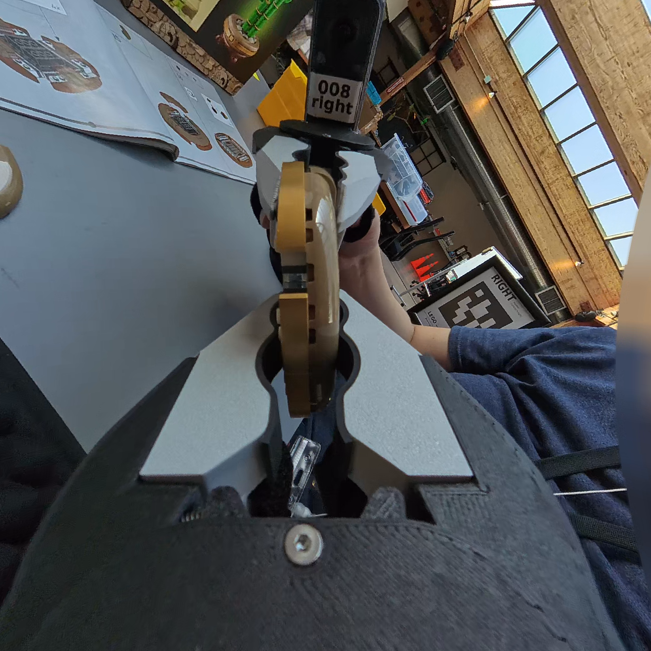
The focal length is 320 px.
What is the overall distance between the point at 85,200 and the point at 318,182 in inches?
6.99

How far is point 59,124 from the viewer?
201 millimetres

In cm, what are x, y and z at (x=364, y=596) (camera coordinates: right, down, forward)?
(0.5, 3.8, 4.5)

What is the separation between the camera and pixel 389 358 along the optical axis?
3.73 inches

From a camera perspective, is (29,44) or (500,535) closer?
(500,535)

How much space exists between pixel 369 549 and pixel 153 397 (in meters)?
0.061

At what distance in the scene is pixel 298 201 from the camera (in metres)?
0.094

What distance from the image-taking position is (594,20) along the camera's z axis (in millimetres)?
3175

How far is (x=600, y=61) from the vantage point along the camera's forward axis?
10.686 feet

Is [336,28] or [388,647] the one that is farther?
[336,28]

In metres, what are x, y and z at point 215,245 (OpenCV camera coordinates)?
(-0.103, -0.076, 0.293)

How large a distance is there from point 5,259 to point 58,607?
16.7 cm

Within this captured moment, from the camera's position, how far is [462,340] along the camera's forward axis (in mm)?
422

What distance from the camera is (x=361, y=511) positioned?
25.0 centimetres

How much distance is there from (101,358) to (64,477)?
0.064m

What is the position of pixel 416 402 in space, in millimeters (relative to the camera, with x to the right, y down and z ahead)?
(22, 19, 80)

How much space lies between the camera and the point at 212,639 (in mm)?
41

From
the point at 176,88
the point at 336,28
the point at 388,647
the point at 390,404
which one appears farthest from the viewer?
the point at 176,88

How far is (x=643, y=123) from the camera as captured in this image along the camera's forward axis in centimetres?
332.8

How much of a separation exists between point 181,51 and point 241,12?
0.093 m

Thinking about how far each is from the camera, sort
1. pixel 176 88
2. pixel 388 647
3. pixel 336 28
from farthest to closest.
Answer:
pixel 176 88, pixel 336 28, pixel 388 647

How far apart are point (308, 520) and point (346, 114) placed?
281 millimetres

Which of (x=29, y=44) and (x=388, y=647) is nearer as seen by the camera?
(x=388, y=647)
